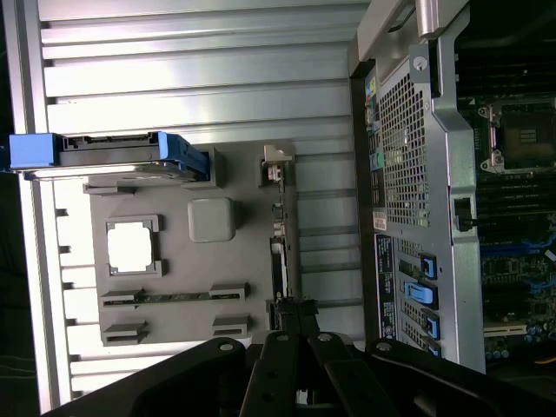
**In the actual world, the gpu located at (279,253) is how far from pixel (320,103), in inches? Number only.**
6.9

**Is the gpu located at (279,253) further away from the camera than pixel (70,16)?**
no

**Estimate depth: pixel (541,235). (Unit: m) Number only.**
0.354

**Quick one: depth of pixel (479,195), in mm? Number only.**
350

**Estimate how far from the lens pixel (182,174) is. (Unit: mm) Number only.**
262

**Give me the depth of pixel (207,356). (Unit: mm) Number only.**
95

